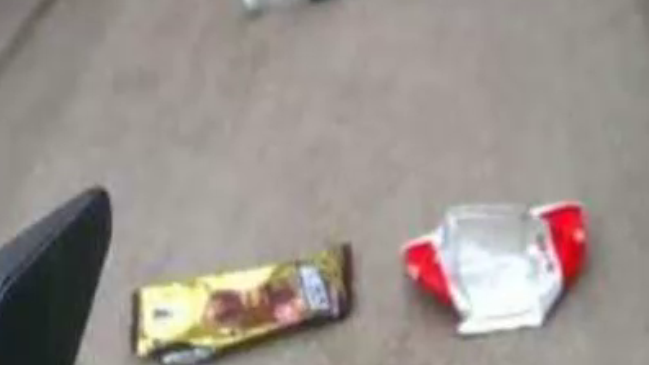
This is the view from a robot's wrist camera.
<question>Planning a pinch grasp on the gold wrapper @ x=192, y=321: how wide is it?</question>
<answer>65 mm or so.</answer>
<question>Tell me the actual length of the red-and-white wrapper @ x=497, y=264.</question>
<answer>I'd put the red-and-white wrapper @ x=497, y=264 at 149 mm.</answer>
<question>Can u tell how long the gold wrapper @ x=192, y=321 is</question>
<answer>My estimate is 204 mm.</answer>
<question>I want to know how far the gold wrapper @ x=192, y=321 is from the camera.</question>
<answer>About 738 mm.</answer>
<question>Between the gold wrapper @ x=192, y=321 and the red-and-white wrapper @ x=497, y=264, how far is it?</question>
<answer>Around 281 mm.</answer>
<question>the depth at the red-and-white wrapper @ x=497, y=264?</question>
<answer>That's 680 mm.</answer>
